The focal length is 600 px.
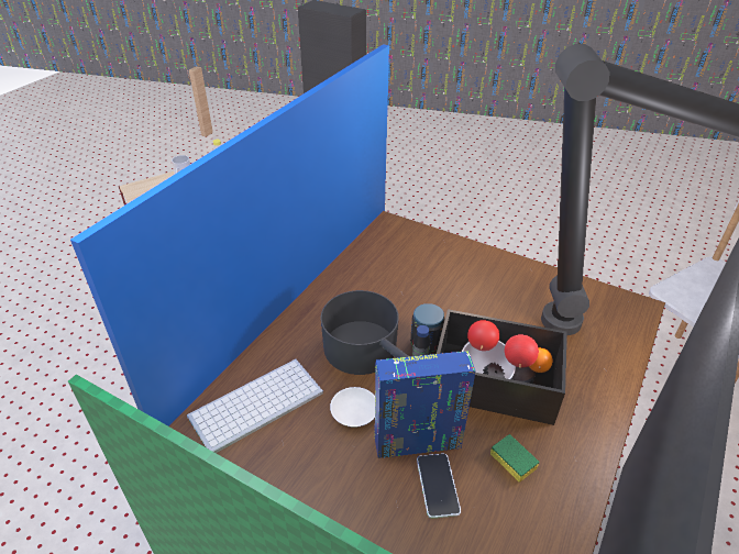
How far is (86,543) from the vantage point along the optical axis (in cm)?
200.7

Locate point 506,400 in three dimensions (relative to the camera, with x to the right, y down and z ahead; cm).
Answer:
(32.2, 29.1, 140.3)

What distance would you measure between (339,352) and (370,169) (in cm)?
67.2

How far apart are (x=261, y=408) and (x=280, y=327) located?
291 millimetres

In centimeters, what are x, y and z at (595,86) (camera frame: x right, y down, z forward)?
(44.9, -37.9, 118.5)

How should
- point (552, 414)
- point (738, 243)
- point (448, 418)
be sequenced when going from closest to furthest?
1. point (448, 418)
2. point (552, 414)
3. point (738, 243)

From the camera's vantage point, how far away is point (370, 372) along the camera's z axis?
152.7 cm

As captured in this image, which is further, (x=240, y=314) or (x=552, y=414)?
(x=240, y=314)

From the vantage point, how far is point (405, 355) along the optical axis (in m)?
1.405

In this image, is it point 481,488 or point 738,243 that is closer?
point 481,488

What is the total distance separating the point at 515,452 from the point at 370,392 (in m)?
0.363

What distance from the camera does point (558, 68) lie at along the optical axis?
1230 mm

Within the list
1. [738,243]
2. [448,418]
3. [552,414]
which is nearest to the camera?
[448,418]

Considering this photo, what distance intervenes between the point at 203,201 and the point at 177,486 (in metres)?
0.570

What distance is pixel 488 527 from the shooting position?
1223 mm

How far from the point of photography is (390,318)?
62.92 inches

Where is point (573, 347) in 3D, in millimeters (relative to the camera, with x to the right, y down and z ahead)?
(548, 191, 1604)

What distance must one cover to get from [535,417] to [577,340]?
31.9 cm

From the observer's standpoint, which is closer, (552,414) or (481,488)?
(481,488)

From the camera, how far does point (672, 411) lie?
1551 millimetres

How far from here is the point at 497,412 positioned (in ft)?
4.721

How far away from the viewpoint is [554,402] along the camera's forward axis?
136.4 cm

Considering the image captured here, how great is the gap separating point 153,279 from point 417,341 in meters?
0.647
